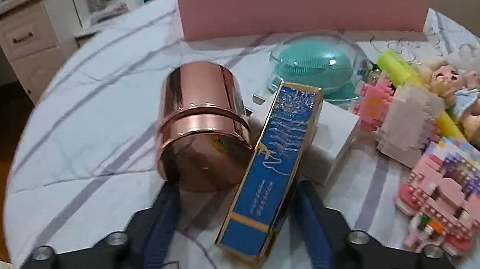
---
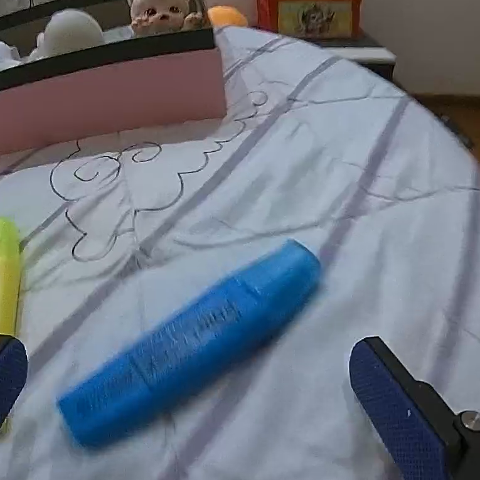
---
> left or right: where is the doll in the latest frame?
Left.
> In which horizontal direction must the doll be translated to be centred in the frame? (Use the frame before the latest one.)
Left.
